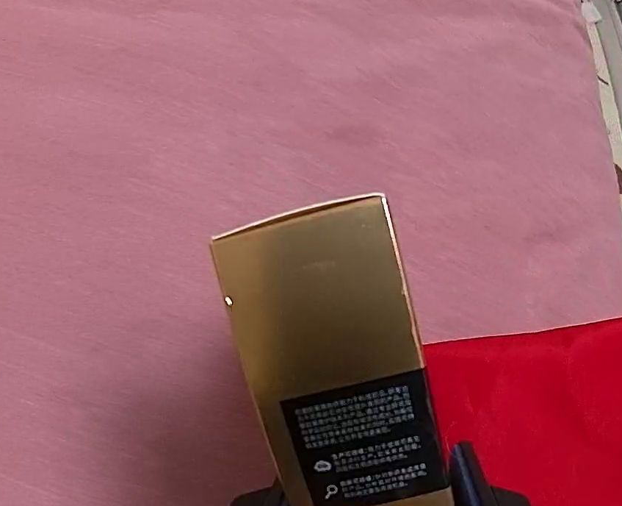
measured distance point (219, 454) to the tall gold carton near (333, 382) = 15 centimetres.
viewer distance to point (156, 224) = 22 centimetres.
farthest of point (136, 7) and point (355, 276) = Point (136, 7).
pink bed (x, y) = (85, 148)
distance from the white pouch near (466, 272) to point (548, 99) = Can't see any white pouch.
